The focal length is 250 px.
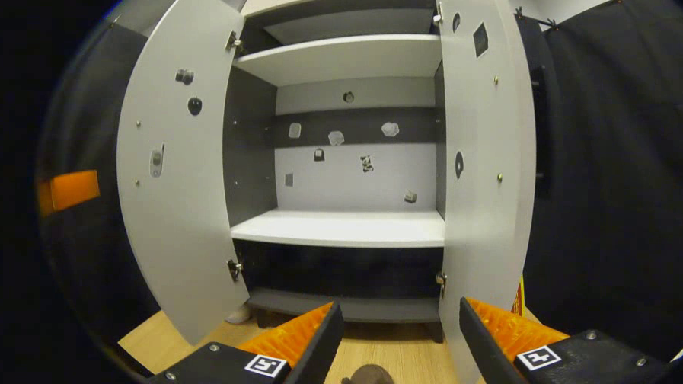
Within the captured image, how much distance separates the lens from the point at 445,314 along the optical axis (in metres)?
0.37

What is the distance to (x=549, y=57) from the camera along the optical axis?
1.774 ft

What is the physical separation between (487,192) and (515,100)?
0.11 metres

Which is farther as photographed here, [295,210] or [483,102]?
[295,210]

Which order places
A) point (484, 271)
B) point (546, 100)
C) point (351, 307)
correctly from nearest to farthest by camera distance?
1. point (484, 271)
2. point (351, 307)
3. point (546, 100)

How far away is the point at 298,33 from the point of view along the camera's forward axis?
621 millimetres

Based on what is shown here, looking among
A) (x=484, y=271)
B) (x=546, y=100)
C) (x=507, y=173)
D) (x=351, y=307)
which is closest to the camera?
(x=507, y=173)

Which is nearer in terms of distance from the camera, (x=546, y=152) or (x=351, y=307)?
(x=351, y=307)

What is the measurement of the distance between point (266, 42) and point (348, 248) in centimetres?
79.1

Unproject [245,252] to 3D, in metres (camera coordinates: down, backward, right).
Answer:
(0.176, -0.588, -0.259)

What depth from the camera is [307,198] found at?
2.588ft

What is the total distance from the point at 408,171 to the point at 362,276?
1.217ft

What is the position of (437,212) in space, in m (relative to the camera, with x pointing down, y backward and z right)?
(0.068, -0.636, 0.265)

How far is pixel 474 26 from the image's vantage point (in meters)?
0.19

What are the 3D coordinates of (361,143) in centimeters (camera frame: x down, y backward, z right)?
(-16.6, -72.1, 5.7)

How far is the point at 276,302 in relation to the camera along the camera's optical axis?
495mm

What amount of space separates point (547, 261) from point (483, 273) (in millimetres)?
843

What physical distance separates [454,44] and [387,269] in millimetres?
630

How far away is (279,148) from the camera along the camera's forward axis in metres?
0.78

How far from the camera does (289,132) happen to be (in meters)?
0.76

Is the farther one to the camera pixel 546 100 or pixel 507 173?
pixel 546 100

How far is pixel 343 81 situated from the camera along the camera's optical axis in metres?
0.70

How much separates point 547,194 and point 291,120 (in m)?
0.94
